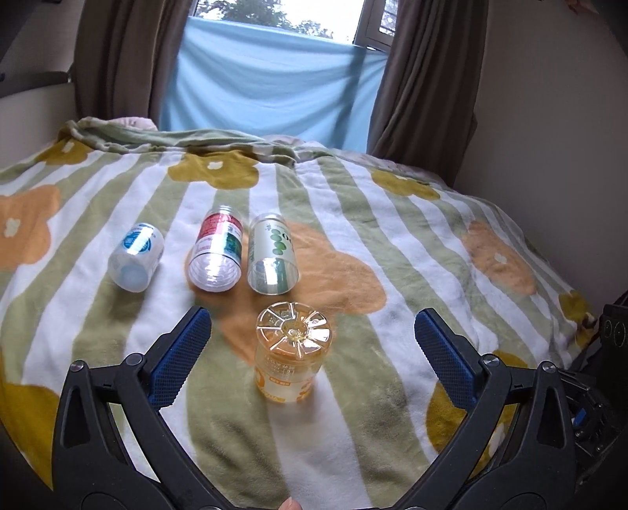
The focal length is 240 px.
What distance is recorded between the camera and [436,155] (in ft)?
3.872

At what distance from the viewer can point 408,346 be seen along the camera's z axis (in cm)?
25.0

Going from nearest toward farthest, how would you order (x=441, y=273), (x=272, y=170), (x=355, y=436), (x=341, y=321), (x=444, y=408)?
(x=355, y=436), (x=444, y=408), (x=341, y=321), (x=441, y=273), (x=272, y=170)

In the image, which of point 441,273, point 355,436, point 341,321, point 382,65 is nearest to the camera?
point 355,436

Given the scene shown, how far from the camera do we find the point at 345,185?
60.8 centimetres

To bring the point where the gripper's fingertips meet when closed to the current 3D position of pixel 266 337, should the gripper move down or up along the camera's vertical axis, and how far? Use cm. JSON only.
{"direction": "down", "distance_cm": 3.4}

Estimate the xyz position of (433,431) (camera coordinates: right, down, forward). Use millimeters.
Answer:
(121, 194, 164)

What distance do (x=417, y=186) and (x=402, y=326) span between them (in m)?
0.547

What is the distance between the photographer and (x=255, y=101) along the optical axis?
1005 mm

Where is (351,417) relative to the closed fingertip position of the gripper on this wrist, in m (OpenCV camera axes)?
(0.034, 0.121, 0.040)

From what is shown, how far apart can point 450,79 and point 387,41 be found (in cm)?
40.0

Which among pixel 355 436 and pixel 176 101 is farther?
pixel 176 101

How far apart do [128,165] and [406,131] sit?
3.895ft

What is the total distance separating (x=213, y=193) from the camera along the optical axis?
466 millimetres

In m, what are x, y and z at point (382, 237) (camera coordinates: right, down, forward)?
(0.140, -0.007, 0.483)

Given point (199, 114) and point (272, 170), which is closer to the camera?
point (272, 170)

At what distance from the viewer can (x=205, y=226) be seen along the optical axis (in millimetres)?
292

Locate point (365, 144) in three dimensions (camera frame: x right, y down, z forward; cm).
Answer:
(28.9, -54.5, 127.5)

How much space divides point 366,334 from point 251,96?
1138 millimetres

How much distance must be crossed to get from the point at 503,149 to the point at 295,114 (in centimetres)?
107.7

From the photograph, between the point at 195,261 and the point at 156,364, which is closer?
the point at 156,364

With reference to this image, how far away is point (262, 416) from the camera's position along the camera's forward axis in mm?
162

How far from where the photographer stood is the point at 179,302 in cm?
24.0

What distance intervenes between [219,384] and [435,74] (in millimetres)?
1408

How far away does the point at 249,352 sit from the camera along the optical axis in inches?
8.54

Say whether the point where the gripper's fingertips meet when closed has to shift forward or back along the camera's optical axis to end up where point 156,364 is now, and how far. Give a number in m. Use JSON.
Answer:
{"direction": "back", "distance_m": 0.069}

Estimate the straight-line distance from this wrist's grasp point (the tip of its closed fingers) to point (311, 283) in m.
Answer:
0.192
